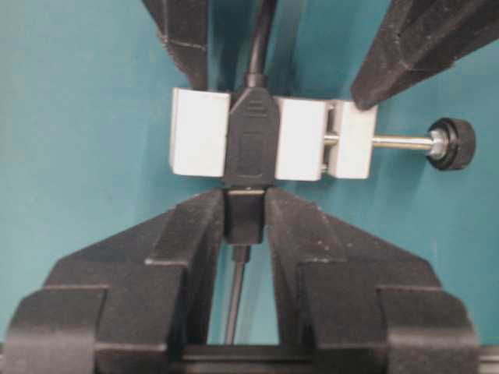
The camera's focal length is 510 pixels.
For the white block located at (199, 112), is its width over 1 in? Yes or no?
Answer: No.
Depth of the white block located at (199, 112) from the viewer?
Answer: 13.8 cm or so.
